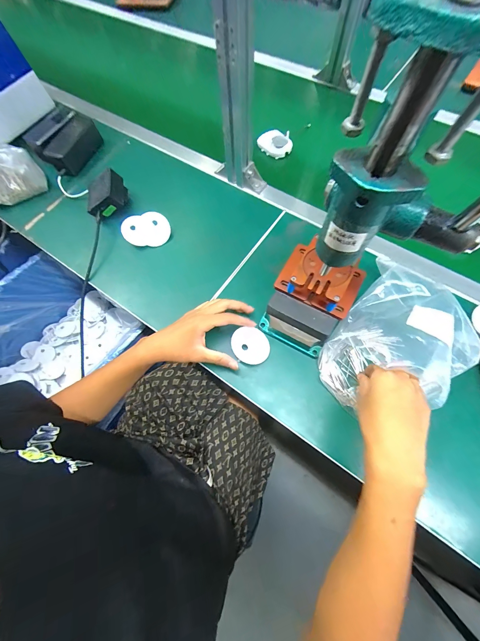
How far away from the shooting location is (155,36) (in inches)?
27.52

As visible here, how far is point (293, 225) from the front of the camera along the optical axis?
1.626ft

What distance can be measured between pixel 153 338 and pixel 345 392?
29.6cm

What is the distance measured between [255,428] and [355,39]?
891 mm

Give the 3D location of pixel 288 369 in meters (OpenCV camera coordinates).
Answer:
(0.078, 0.078, 0.397)

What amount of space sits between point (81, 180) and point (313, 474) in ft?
3.875

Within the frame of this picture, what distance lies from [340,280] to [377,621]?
0.351 m

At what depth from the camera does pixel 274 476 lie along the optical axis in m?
1.013

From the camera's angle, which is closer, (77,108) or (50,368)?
(77,108)

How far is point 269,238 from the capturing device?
1.576 feet

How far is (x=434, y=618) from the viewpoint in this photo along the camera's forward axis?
31.62 inches

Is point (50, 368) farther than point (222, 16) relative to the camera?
Yes

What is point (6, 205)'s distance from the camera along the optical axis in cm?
52.7

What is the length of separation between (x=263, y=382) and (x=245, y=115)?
441mm

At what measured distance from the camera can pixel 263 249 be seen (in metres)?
0.477

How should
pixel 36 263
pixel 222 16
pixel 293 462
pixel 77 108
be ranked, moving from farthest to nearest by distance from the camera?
1. pixel 293 462
2. pixel 36 263
3. pixel 77 108
4. pixel 222 16

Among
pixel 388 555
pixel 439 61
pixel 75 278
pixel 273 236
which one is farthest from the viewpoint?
pixel 75 278

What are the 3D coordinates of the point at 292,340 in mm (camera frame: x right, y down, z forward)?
(85, 32, 405)

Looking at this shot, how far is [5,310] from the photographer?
0.668m

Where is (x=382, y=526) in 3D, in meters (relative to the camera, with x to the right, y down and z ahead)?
(0.142, 0.206, 0.249)

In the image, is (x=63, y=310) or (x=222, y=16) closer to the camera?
(x=222, y=16)

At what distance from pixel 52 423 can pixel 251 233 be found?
464 mm

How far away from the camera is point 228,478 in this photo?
0.465 metres
